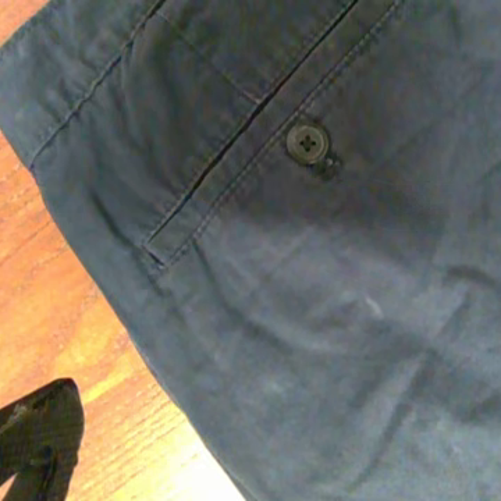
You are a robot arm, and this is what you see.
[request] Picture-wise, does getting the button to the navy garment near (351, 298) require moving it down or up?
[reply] down
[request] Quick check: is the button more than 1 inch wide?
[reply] no
